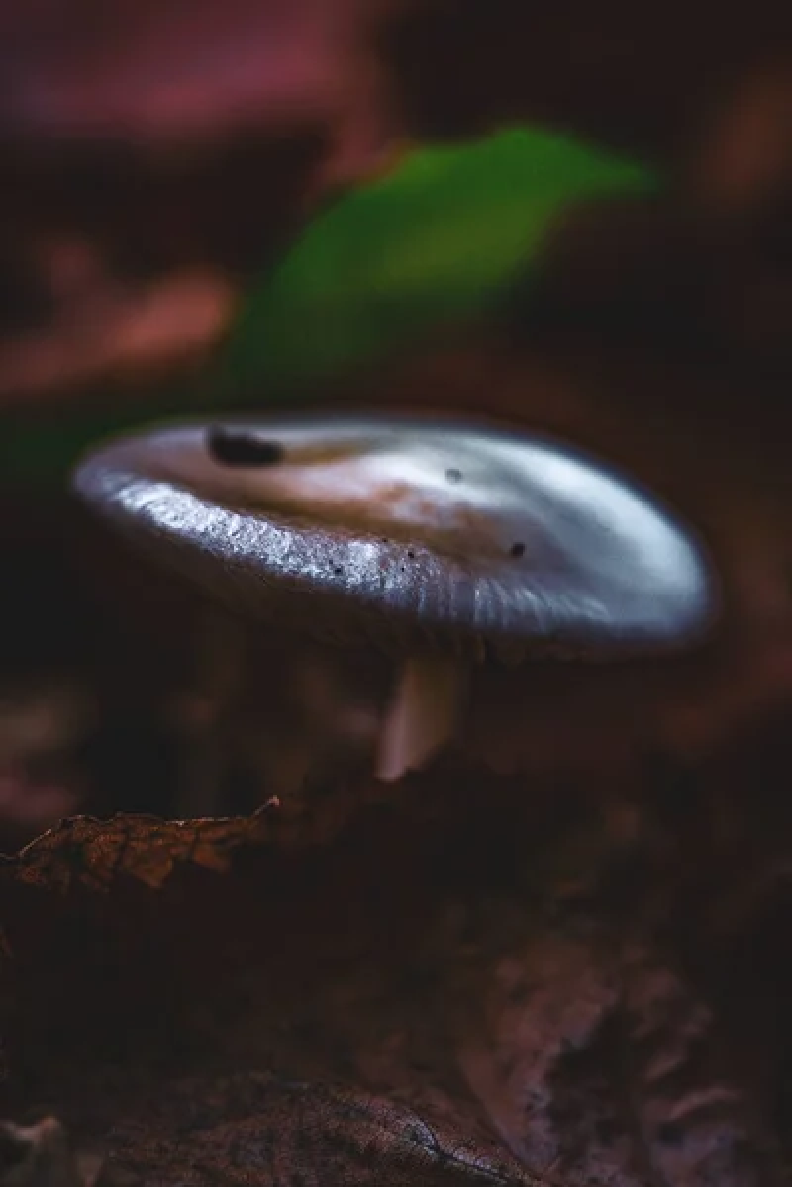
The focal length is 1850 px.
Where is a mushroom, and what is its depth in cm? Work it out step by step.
Location: (408, 547)
Edge pixels: (76, 481), (711, 606)
Size in the image = sqrt((711 - 76)^2 + (606 - 481)^2) = 647 px
True size: about 4.6 cm
Depth = focal length * true size / size in the image = 1850 * 4.6 / 647 = 13.2 cm
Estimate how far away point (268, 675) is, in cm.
18.4
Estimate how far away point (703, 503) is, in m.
0.206
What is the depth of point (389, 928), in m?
0.127
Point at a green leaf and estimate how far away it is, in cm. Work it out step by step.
Location: (414, 252)
Edge pixels: (224, 366), (593, 149)
Size in the image = sqrt((593 - 224)^2 + (366 - 149)^2) = 428 px
True size: about 4.3 cm
Depth = focal length * true size / size in the image = 1850 * 4.3 / 428 = 18.6 cm
